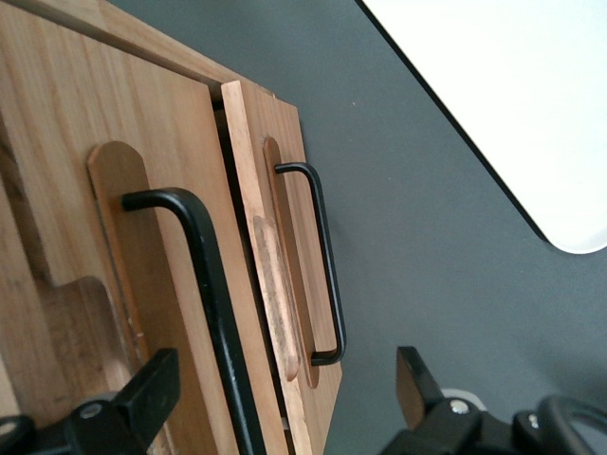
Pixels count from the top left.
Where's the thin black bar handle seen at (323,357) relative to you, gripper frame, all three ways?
right: 0.022 m; down: 0.073 m; forward: 0.139 m
